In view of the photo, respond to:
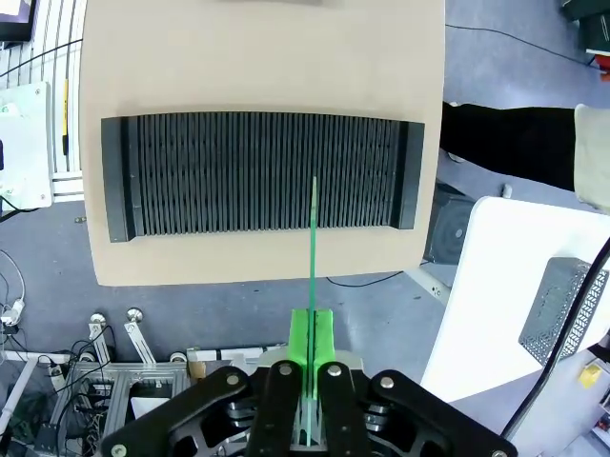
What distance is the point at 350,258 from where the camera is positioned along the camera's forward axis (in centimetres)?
59.9

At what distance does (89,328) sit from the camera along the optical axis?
4.707ft

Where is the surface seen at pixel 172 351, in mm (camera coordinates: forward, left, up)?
(1588, 668, -578)

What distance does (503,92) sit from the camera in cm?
152.8

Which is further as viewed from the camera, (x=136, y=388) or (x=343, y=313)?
(x=343, y=313)

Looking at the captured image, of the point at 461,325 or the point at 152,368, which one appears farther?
the point at 152,368

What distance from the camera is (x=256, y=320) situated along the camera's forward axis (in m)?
1.639

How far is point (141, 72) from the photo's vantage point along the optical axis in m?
0.415

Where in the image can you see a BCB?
[315,239]

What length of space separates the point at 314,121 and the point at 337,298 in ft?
4.365

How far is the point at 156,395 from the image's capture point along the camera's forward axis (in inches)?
53.97

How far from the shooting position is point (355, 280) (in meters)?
1.708

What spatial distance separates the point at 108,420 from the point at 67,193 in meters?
0.961

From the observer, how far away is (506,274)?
74.3cm

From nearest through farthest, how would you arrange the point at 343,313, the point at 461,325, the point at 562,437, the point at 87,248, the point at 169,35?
1. the point at 169,35
2. the point at 461,325
3. the point at 87,248
4. the point at 343,313
5. the point at 562,437

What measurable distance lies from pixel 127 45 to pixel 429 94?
49.8cm

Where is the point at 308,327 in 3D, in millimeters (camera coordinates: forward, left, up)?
(133, -2, -35)

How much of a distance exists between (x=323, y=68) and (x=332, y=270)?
0.342 metres
